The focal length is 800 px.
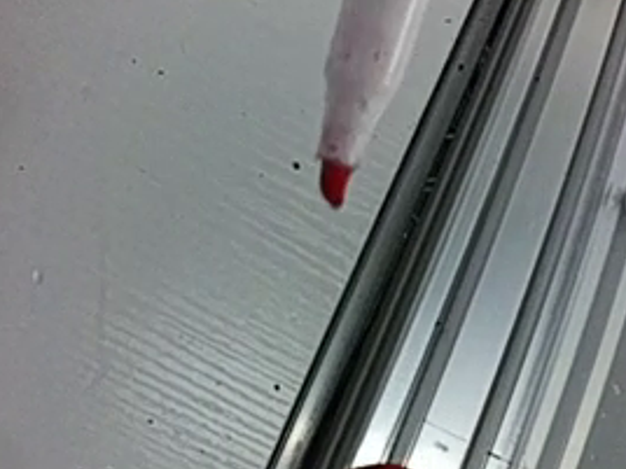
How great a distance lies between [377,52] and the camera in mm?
76

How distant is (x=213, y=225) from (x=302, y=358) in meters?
0.05

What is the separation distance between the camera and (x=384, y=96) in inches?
3.07

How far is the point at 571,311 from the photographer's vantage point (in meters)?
0.29

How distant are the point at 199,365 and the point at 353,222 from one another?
0.07 meters

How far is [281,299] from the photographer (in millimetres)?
266

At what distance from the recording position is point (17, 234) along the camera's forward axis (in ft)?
0.78

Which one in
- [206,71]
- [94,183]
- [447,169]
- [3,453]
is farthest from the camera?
[447,169]

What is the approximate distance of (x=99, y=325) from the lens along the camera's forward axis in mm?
242

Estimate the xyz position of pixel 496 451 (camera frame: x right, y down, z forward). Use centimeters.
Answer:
(6.5, 7.8, 27.2)

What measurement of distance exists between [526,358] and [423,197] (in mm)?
71

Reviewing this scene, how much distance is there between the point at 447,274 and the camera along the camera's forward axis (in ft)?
0.92

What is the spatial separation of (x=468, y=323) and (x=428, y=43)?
4.45 inches

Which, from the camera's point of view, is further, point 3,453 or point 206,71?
point 206,71

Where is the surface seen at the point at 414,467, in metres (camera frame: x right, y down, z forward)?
(0.034, 0.079, 0.261)

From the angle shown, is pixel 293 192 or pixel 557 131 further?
pixel 557 131

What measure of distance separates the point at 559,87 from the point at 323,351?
0.488 ft

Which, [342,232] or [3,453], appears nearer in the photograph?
[3,453]

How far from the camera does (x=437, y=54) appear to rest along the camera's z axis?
0.31m

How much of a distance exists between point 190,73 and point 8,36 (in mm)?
64

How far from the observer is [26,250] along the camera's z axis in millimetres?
238

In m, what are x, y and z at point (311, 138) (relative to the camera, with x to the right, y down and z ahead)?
(-0.001, -0.034, 0.281)

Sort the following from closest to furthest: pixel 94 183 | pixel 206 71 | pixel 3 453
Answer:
1. pixel 3 453
2. pixel 94 183
3. pixel 206 71
